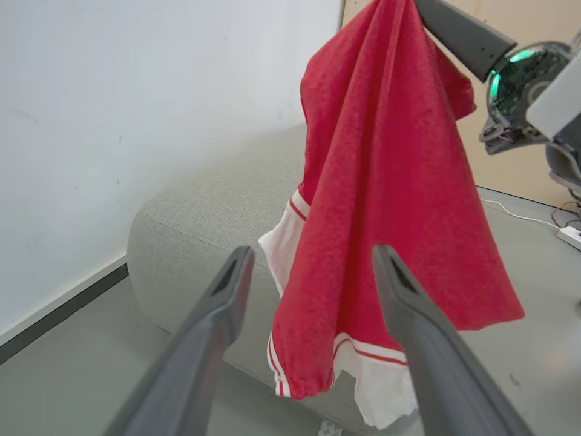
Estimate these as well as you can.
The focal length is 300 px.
Estimate depth: point <492, 357>.
Maybe 662 mm.
Measure the straight-line distance from point <422, 125> to point <492, 357>.
Approximately 749 mm.
If you stretched a string from point <377, 64> straight to point <186, 59>, how long would it be?
Estimated: 725 mm.
